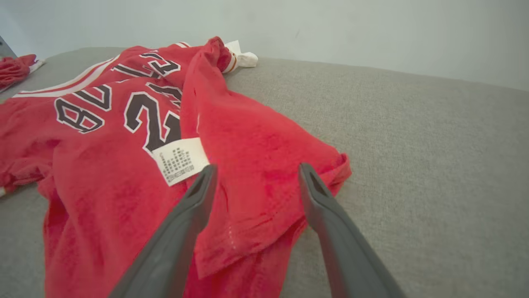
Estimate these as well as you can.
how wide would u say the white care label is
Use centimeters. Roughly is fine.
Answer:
3 centimeters.
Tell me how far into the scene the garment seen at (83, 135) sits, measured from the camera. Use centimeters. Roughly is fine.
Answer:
17 centimeters.
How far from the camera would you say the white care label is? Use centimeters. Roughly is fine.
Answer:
12 centimeters.
